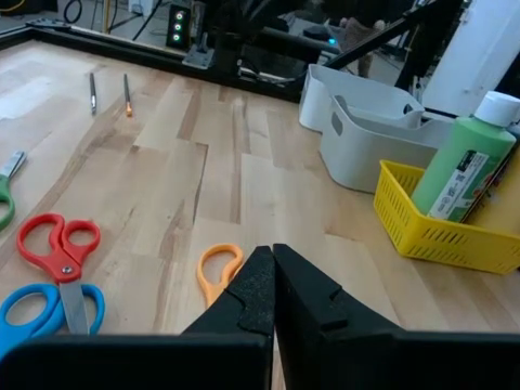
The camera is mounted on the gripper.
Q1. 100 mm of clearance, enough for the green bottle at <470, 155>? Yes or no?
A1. Yes

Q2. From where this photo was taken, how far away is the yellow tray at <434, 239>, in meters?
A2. 0.33 m

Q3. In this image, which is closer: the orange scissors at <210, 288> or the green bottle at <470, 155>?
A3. The orange scissors

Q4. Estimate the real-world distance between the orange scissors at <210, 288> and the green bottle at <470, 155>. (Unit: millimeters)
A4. 242 mm

